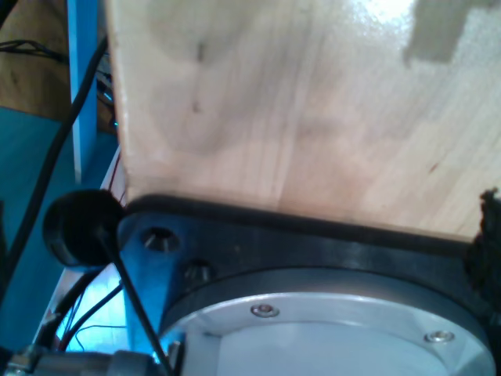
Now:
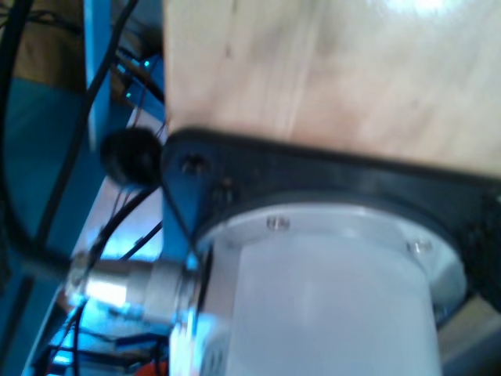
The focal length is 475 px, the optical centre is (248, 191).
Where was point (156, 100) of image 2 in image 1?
hidden
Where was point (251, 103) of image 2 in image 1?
[227, 168]
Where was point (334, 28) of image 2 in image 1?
[330, 80]
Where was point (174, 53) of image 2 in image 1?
[127, 110]
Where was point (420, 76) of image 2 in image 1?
[441, 137]
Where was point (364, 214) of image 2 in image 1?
[371, 300]
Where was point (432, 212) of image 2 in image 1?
[453, 293]
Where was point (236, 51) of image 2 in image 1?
[205, 107]
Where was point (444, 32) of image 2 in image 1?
[473, 84]
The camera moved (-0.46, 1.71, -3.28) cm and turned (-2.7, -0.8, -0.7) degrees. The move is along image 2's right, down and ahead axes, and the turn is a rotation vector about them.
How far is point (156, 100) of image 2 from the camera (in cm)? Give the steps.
Match in image 1: hidden, so can't triangulate
Depth by eye ~ 114.8 cm
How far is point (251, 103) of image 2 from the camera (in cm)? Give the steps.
Match in image 1: (227, 168)
Lens distortion: small
With the camera's turn undone = (227, 168) rotated by (2.7, 0.8, 0.7) degrees = (234, 145)
Disparity in y = 145 - 103 = 42 px
Pixels from centre = 145 - 191 = -46 px
Depth = (focal length * move down - pixels from centre * move ahead) / disparity = (475 * 1.71 - (-46) * (-3.28)) / 42 = (812.25 - 150.88) / 42 = 661.37 / 42 = 15.7 cm
